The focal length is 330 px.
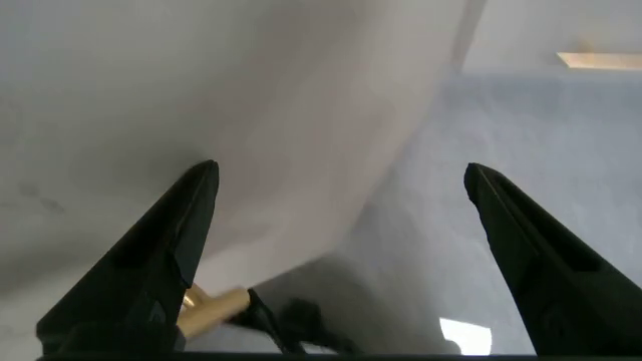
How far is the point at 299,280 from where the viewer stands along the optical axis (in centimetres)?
73.1

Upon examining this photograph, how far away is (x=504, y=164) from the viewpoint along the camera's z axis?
654 millimetres

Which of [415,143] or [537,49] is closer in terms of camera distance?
[537,49]

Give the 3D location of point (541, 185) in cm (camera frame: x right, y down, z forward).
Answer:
(42.8, 1.0, 63.4)

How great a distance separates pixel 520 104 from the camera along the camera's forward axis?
2.155ft

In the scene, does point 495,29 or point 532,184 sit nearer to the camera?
point 495,29

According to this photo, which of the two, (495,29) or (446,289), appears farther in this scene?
(446,289)

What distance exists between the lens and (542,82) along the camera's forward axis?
2.137 feet

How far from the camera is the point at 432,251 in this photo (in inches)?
26.24

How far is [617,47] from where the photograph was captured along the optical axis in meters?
0.449

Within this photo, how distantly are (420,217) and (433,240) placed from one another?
53mm

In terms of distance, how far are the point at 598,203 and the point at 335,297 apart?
540 mm

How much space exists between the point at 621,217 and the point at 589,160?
11.5cm

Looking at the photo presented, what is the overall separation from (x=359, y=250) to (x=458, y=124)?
1.100ft

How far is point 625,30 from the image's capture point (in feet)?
1.360

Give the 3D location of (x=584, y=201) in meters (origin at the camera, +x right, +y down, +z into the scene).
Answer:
(0.498, 0.041, 0.616)

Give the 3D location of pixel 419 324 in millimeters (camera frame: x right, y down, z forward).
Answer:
(199, 292, 659)

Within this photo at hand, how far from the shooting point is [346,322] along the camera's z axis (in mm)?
698

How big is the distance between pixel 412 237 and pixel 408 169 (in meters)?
0.141

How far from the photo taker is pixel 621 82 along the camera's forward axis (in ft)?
2.017

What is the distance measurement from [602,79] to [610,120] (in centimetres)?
8.1
